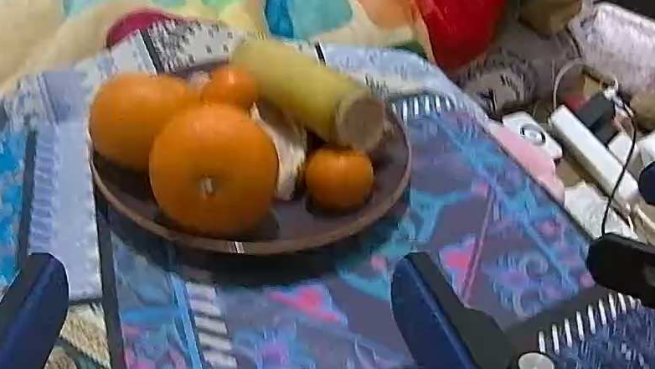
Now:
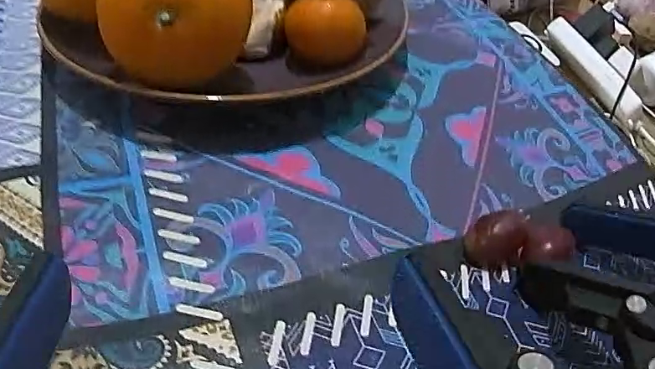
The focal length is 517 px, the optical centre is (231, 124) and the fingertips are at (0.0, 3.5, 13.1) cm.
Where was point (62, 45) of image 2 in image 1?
[115, 189]
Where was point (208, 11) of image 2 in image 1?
[240, 182]
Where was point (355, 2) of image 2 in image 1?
[365, 157]
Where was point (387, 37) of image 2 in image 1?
[392, 178]
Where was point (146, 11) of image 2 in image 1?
[192, 181]
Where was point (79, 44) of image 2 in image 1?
[131, 190]
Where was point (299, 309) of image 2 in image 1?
out of view
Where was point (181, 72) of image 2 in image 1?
[219, 227]
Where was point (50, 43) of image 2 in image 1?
[104, 186]
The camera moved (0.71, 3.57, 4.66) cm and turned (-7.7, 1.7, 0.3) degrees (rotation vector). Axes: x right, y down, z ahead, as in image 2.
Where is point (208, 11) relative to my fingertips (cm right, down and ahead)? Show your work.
Match in image 1: (240, 182)
Lens distortion: small
With the camera's turn undone = (240, 182) rotated by (7.7, -1.7, -0.3) degrees = (225, 112)
Parallax in y = 112 - 11 = 101 px
Pixels from centre = 112 - 124 = -12 px
Depth = (focal length * move down - pixels from centre * move ahead) / parallax = (517 * 3.57 - (-12) * 4.66) / 101 = (1845.69 - (-55.92)) / 101 = 1901.61 / 101 = 18.8 cm
Right of the camera = (x - centre x) * depth / focal length = (208 - 231) * 18.8 / 517 = -0.8 cm
Down from the camera = (y - centre y) * depth / focal length = (11 - 124) * 18.8 / 517 = -4.1 cm
From the fingertips = (right, down, depth) - fingertips = (-0.8, -4.1, 18.8) - (0.0, 3.5, 13.1) = (-0.8, -7.6, 5.7) cm
Would the fingertips close on that exact spot? no
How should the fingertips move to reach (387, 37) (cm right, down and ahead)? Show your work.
Match in image 1: (392, 178)
Lens distortion: too large to triangulate
Depth: about 24.2 cm
Right of the camera: about 7.6 cm
Down from the camera: about -4.3 cm
From the fingertips = (right, down, depth) - fingertips = (7.6, -4.3, 24.2) - (0.0, 3.5, 13.1) = (7.6, -7.8, 11.1) cm
Would the fingertips close on that exact spot? no
